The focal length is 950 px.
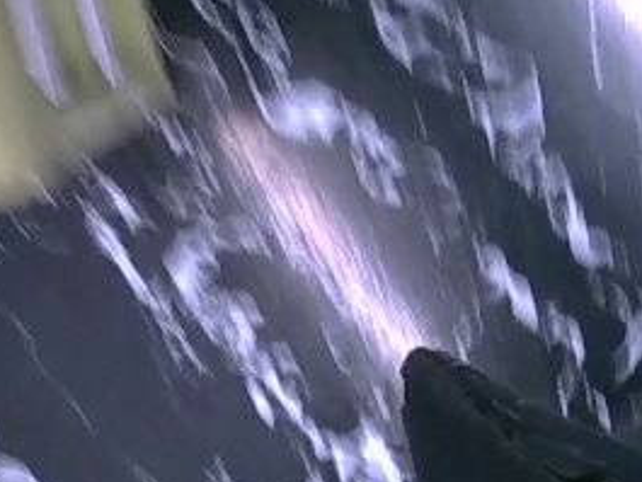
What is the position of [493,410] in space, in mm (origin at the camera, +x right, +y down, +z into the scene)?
(20, 20, 119)

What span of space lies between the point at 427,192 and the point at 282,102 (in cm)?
6.8

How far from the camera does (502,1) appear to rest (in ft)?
1.212

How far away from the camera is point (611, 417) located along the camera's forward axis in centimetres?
41.2

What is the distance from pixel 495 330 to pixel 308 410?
0.279 ft

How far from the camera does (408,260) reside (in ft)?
1.306

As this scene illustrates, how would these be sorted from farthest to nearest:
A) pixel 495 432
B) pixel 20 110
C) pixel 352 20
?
1. pixel 352 20
2. pixel 20 110
3. pixel 495 432

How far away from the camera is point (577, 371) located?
1.337 ft

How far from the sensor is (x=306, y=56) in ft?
1.238

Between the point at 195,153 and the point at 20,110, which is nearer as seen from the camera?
the point at 20,110

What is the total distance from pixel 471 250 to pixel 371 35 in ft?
0.311

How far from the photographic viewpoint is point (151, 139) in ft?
1.274

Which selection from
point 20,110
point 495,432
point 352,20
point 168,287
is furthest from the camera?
point 168,287

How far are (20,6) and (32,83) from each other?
18 mm

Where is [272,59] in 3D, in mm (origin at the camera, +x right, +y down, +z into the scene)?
(-20, -72, 378)

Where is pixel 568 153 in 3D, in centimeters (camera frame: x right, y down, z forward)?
(9.2, -3.3, 38.4)

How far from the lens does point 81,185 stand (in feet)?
1.295

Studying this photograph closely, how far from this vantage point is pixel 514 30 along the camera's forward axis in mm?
372

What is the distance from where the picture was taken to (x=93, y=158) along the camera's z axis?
0.392m

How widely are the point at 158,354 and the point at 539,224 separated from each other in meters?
0.167

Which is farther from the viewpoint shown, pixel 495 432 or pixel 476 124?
pixel 476 124

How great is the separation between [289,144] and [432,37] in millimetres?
68

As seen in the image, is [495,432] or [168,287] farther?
[168,287]
